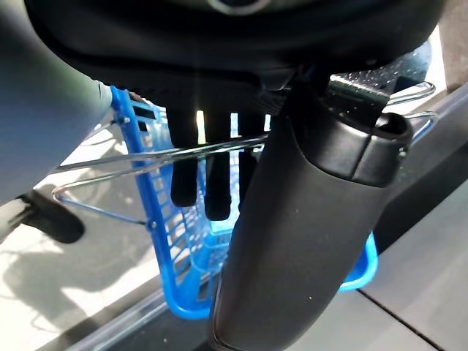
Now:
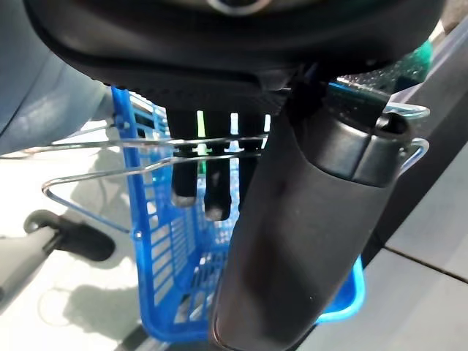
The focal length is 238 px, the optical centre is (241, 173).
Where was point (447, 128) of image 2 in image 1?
[431, 177]
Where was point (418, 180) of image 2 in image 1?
[395, 221]
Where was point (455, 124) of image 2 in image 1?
[440, 175]
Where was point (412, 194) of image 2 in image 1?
[387, 232]
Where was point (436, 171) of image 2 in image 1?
[413, 215]
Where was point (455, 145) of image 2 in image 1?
[436, 194]
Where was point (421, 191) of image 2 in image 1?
[395, 231]
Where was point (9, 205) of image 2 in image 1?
out of view
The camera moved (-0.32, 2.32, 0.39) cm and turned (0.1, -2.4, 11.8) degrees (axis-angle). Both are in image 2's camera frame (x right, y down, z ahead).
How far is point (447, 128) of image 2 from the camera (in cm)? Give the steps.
Same point in image 1: (431, 177)
Lens distortion: small
Without the rotation = (431, 177) rotated by (-0.1, 2.4, -11.8) degrees = (445, 136)
Parallax in y = 136 - 128 = 8 px, too small to triangulate
Estimated depth ≈ 70.2 cm
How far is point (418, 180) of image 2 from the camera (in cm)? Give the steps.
Same point in image 1: (395, 221)
Lens distortion: small
Without the rotation = (395, 221) rotated by (-0.1, 2.4, -11.8) degrees = (416, 188)
Parallax in y = 188 - 180 = 8 px, too small to triangulate
Estimated depth ≈ 68.3 cm
